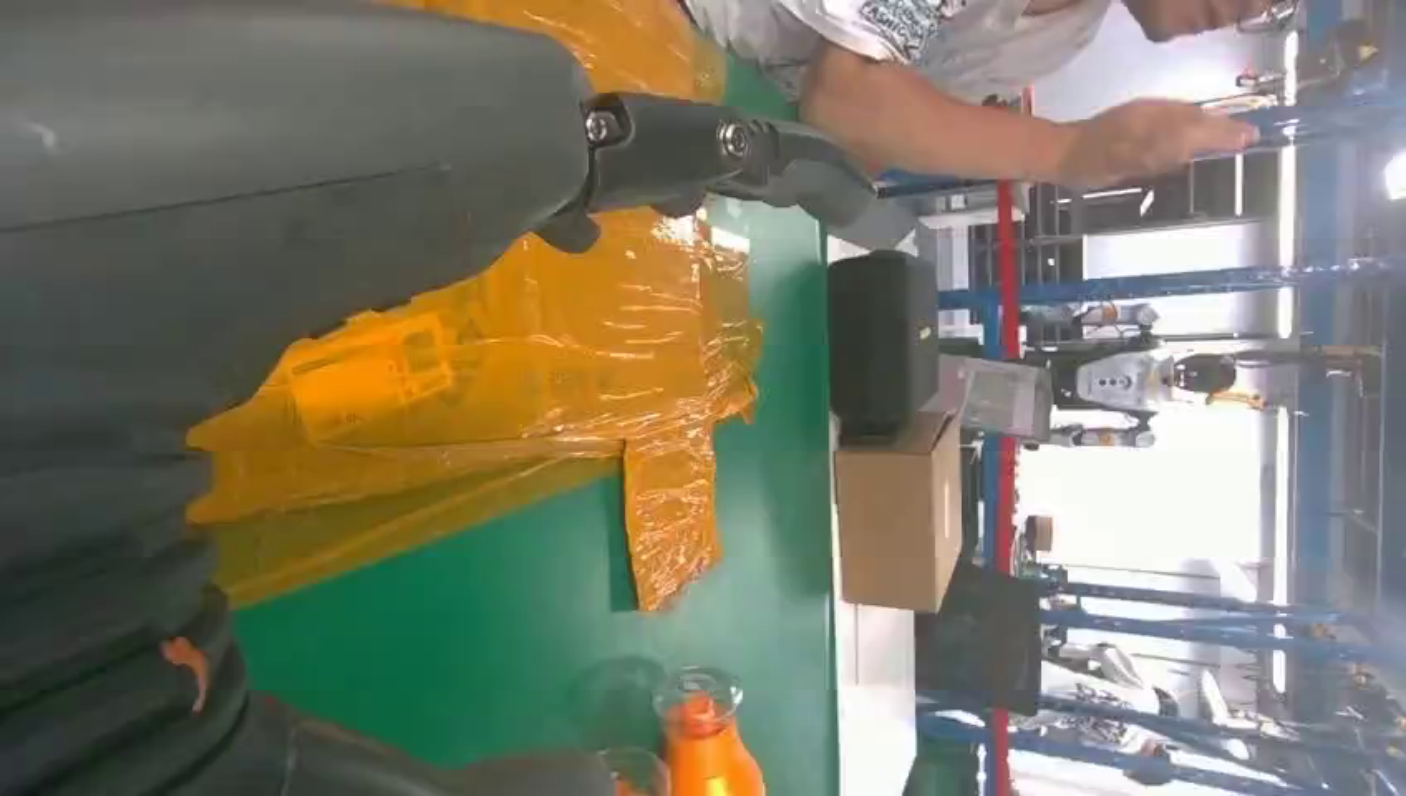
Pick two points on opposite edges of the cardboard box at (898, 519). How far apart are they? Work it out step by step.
Real size ≈ 21.0 cm
Endpoints: (898, 440), (898, 607)
Apparent size = 607 − 440 = 167 px
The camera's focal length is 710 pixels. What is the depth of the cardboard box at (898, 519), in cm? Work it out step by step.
Distance = focal length × real size / apparent size = 710 × 21.0 / 167 = 89.3 cm
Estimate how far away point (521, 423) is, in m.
0.366
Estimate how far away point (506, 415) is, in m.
0.355
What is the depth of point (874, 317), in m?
0.849
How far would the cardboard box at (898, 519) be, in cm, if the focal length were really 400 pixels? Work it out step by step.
Distance = focal length × real size / apparent size = 400 × 21.0 / 167 = 50.3 cm
